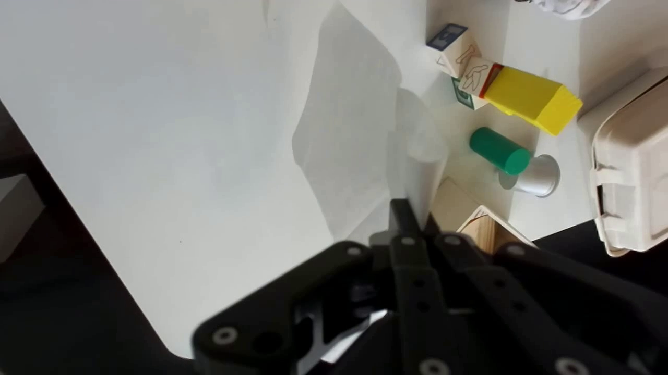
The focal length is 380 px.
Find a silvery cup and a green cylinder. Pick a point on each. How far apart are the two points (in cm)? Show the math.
Silvery cup: pixel (540, 176), depth: about 40.6 cm
Green cylinder: pixel (495, 148), depth: about 38.0 cm
Offset across the image: about 6.5 cm
Depth offset = 40.6 - 38.0 = 2.6 cm
Total distance = sqrt(offset across the image^2 + depth offset^2) = sqrt(6.5^2 + 2.6^2) = 7.0 cm
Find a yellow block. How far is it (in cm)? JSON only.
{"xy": [527, 98], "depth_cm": 28.0}
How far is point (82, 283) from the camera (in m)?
0.647
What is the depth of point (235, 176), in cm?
35.7
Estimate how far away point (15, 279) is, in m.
0.649
